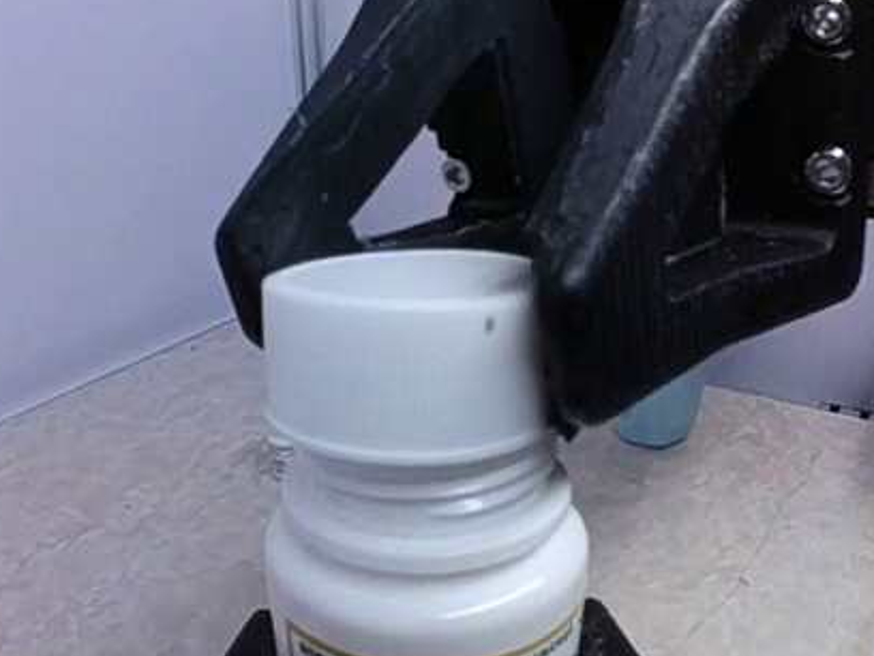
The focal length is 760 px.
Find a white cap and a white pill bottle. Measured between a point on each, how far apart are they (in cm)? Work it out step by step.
White cap: pixel (401, 352), depth ≈ 5.8 cm
White pill bottle: pixel (425, 541), depth ≈ 6.1 cm
Difference across the image ≈ 1.7 cm
Depth difference = 6.1 − 5.8 = 0.3 cm
Total distance = √(difference across the image² + depth difference²) = √(1.7² + 0.3²) = 1.7 cm
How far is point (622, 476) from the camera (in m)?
0.524
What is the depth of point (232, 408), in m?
0.657
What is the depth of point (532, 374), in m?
0.060
